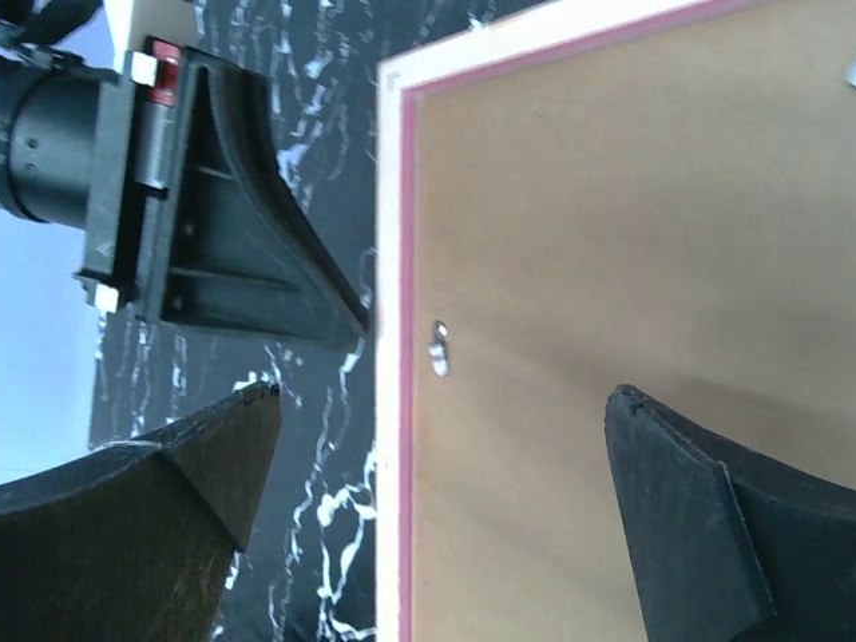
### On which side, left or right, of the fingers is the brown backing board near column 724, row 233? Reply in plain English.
From the hand's current position, the brown backing board near column 724, row 233 is to the right.

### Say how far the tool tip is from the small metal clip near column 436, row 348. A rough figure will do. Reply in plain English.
From the end effector fingertips to the small metal clip near column 436, row 348 it is 4 in.

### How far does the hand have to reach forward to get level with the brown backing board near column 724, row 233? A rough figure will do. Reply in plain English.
Projected onto the approach axis, the distance from the fingertips to the brown backing board near column 724, row 233 comes to 2 in.

